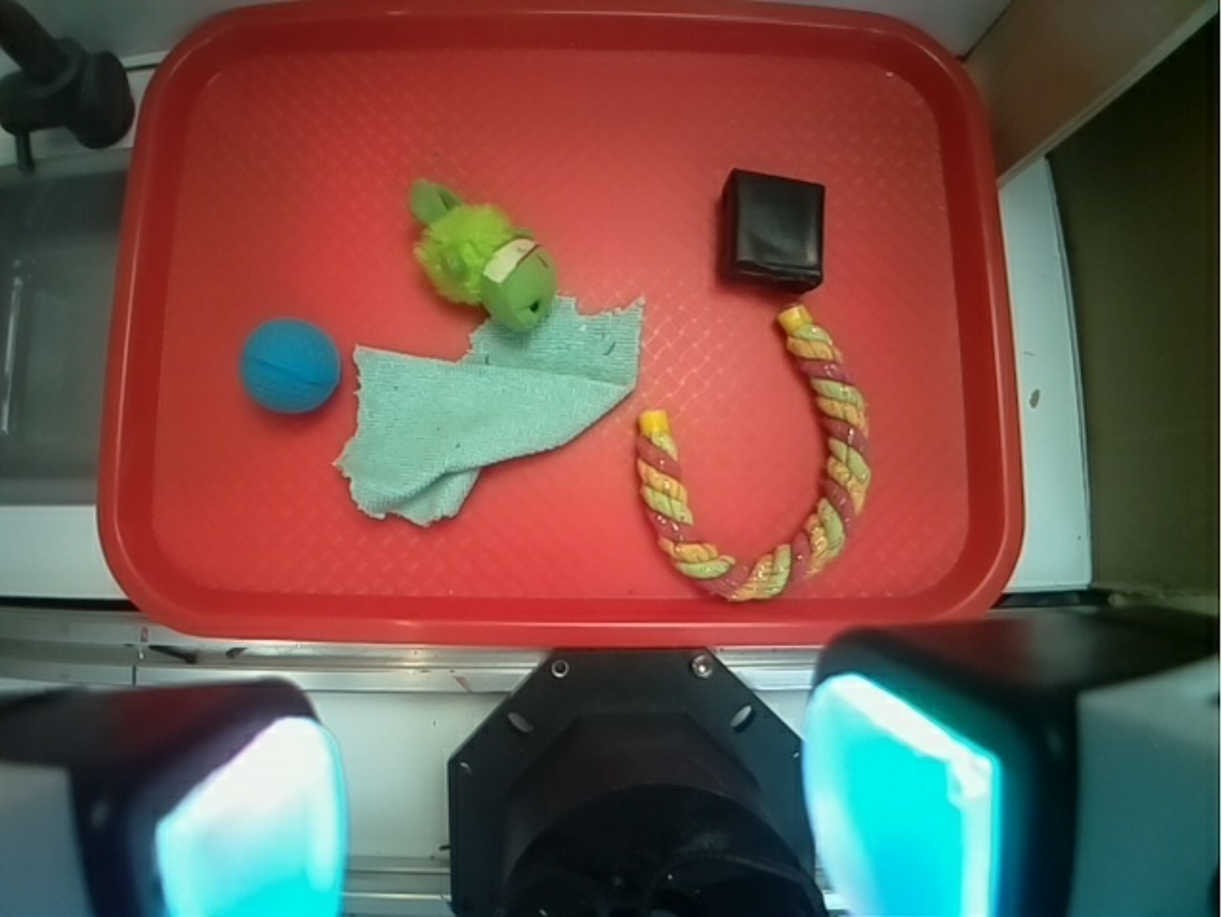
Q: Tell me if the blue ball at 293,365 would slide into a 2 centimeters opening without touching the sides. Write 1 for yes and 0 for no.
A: 0
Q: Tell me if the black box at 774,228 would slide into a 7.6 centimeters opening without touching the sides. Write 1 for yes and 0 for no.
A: 1
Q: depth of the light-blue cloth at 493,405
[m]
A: 0.264 meters
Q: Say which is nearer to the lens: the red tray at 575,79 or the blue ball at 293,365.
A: The blue ball
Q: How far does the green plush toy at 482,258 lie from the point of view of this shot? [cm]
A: 24.8 centimeters
